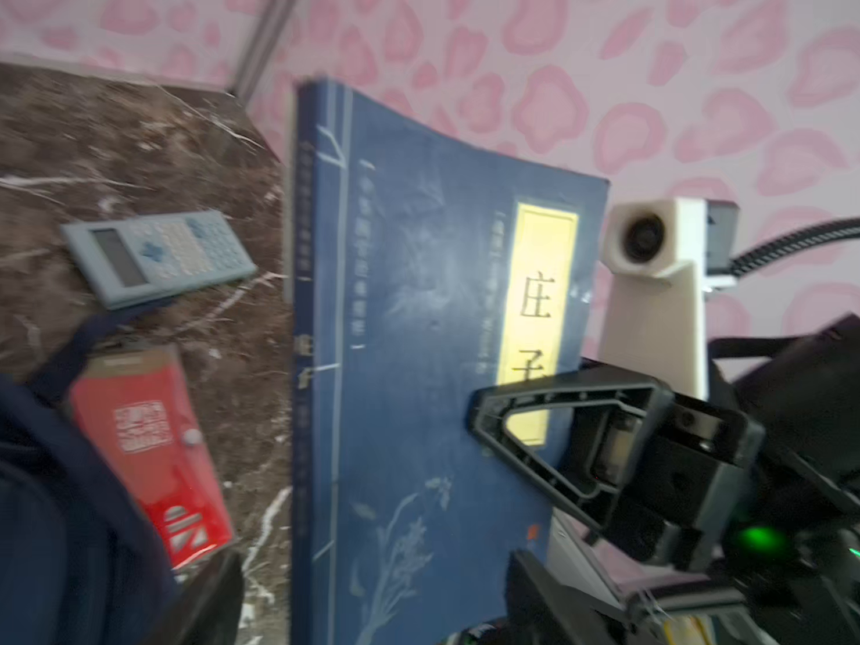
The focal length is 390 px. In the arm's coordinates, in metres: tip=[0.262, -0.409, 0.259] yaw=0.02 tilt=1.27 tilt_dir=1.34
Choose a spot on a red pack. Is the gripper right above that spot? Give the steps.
Red pack: pixel (146, 446)
Spot straight below the gripper: (329, 582)
Offset right in the picture ≈ -0.029 m
Offset up in the picture ≈ 0.120 m
Picture right, in the arm's axes = (cos(yaw), sin(yaw)) = (cos(0.02), sin(0.02)) = (1.000, 0.020)
Picture up, in the arm's axes = (-sin(yaw), cos(yaw)) = (-0.020, 1.000)
Move = offset right × picture right + offset up × picture up = -0.029 × (1.000, 0.020) + 0.120 × (-0.020, 1.000) = (-0.031, 0.119) m
Target = tip + move = (0.262, -0.409) + (-0.031, 0.119) = (0.231, -0.290) m
Distance to move = √((-0.031)² + 0.119²) = 0.123 m
Lined up (within 0.02 m)? 0.123 ≥ 0.02, so no
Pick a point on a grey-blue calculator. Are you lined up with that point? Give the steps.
Grey-blue calculator: pixel (156, 256)
Spot straight below the gripper: (329, 582)
Offset right in the picture ≈ -0.082 m
Offset up in the picture ≈ 0.283 m
Picture right, in the arm's axes = (cos(yaw), sin(yaw)) = (cos(0.02), sin(0.02)) = (1.000, 0.020)
Picture up, in the arm's axes = (-sin(yaw), cos(yaw)) = (-0.020, 1.000)
Move = offset right × picture right + offset up × picture up = -0.082 × (1.000, 0.020) + 0.283 × (-0.020, 1.000) = (-0.088, 0.281) m
Target = tip + move = (0.262, -0.409) + (-0.088, 0.281) = (0.174, -0.128) m
Distance to move = √((-0.088)² + 0.281²) = 0.294 m
Lined up (within 0.02 m)? 0.294 ≥ 0.02, so no
